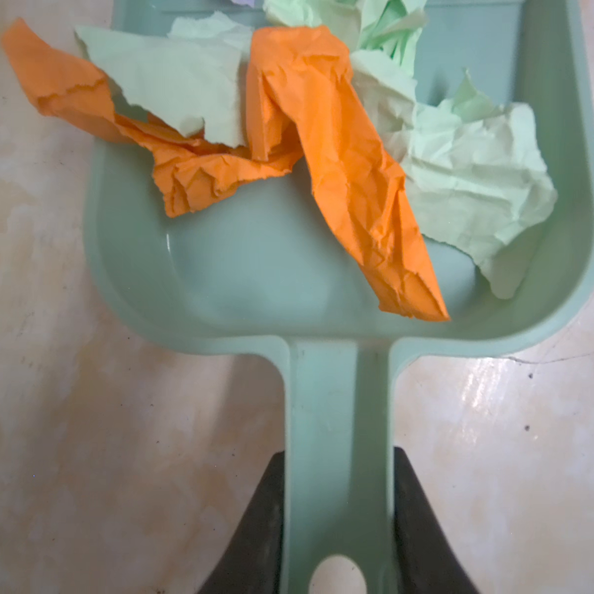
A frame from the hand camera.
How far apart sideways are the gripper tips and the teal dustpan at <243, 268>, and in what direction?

Left 30 millimetres

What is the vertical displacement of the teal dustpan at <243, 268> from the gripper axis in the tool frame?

Up 39 millimetres

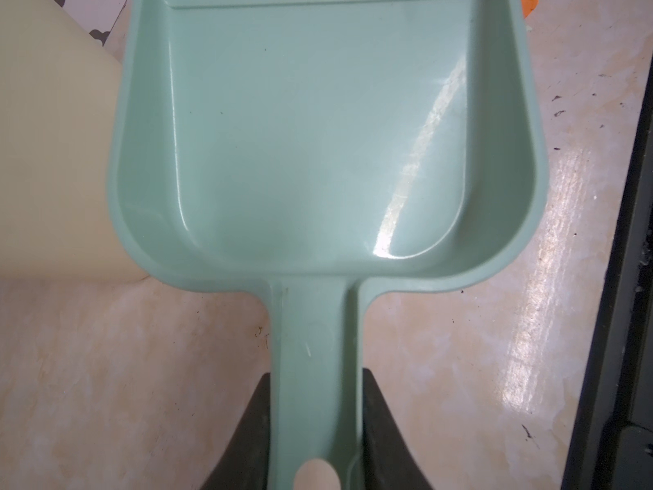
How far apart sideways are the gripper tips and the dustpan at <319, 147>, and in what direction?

Right 5 millimetres

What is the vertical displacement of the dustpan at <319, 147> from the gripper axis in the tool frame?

Up 66 millimetres

